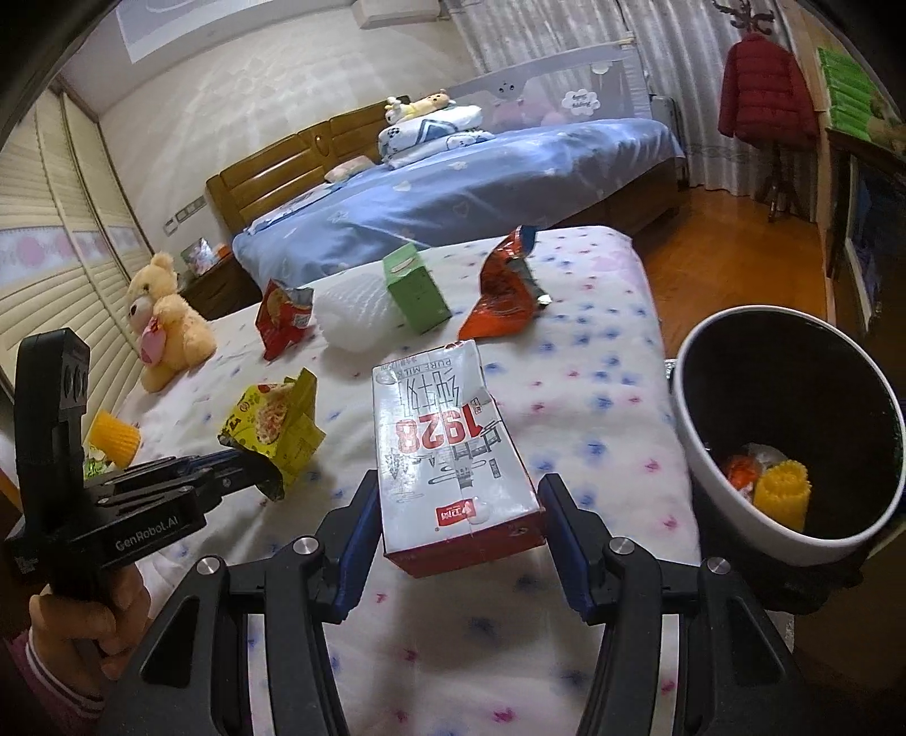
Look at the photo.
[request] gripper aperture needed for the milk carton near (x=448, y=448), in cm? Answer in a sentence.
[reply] For the milk carton near (x=448, y=448), the width is 4.4cm.
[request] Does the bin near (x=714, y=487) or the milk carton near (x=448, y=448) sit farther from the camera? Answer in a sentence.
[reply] Measured from the camera, the farther of the bin near (x=714, y=487) and the milk carton near (x=448, y=448) is the bin.
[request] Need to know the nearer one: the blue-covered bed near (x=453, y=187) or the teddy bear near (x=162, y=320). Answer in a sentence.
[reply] From the camera's viewpoint, the closer of the blue-covered bed near (x=453, y=187) and the teddy bear near (x=162, y=320) is the teddy bear.
